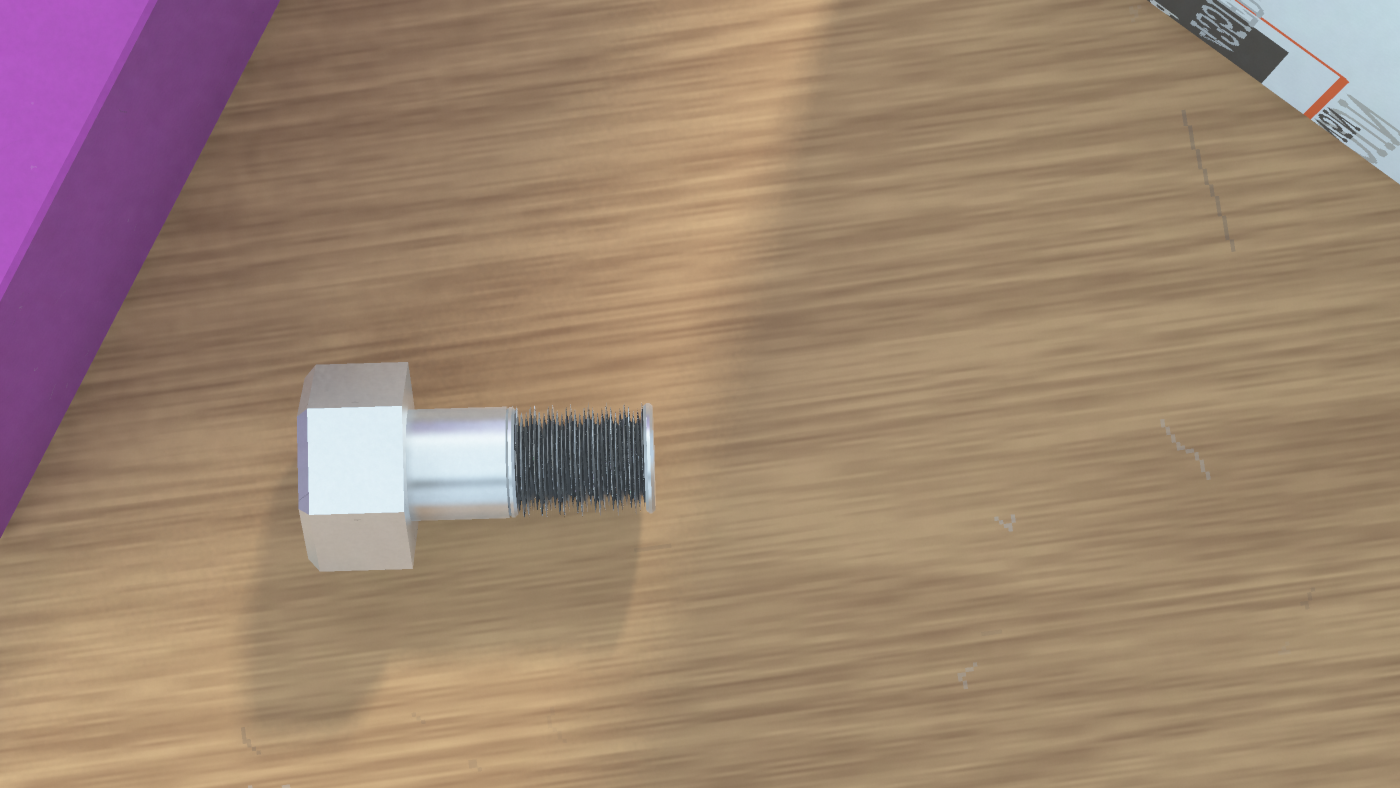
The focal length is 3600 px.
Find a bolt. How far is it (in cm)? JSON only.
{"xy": [444, 464], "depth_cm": 49.2}
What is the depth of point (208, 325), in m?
0.514
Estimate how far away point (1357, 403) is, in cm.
51.3
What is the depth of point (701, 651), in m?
0.510
